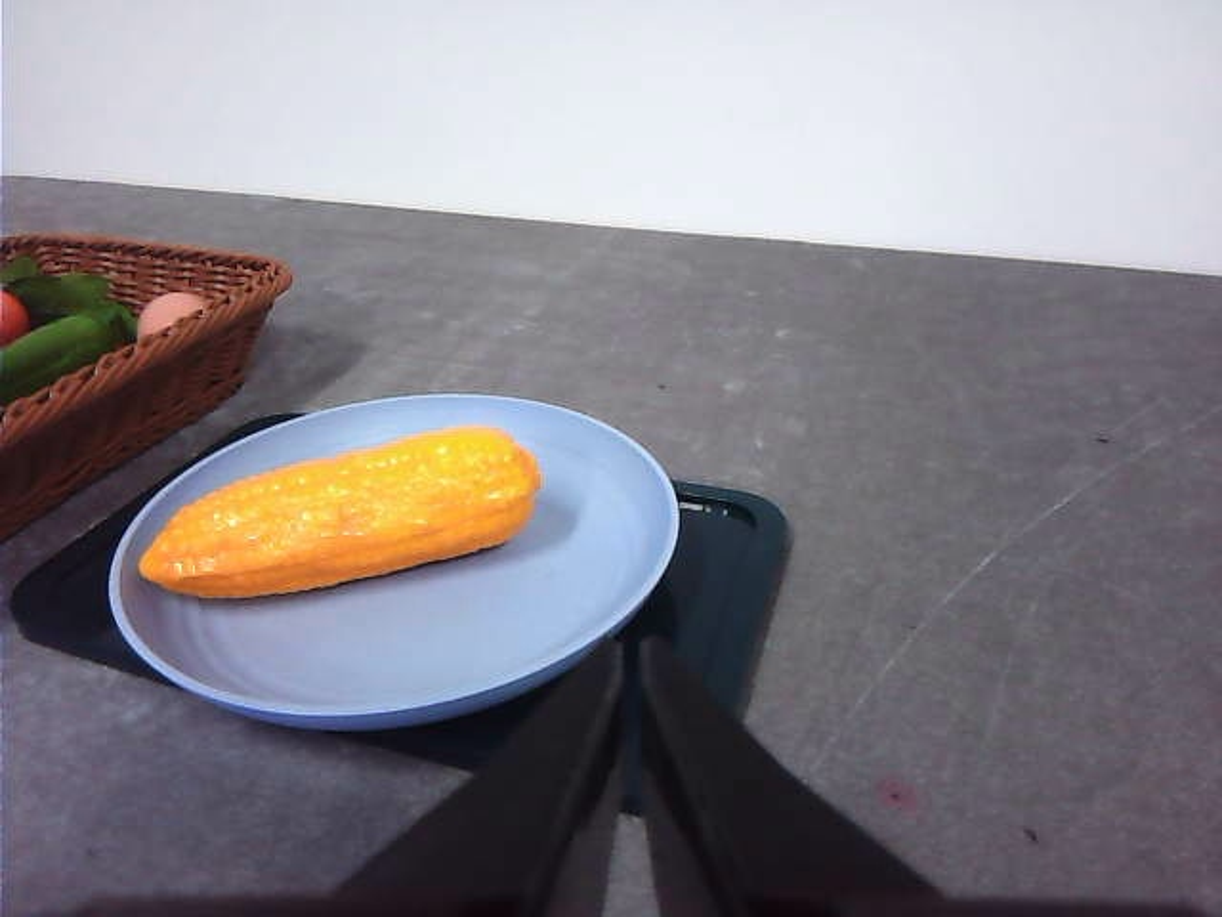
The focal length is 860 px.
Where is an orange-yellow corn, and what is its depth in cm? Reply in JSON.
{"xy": [346, 509], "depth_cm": 30.0}
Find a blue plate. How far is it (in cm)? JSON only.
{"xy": [575, 575], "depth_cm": 32.3}
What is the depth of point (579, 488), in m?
0.369
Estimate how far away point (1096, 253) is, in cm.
62.9
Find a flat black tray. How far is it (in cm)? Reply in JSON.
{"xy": [736, 554], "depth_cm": 34.3}
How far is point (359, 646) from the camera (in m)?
0.293
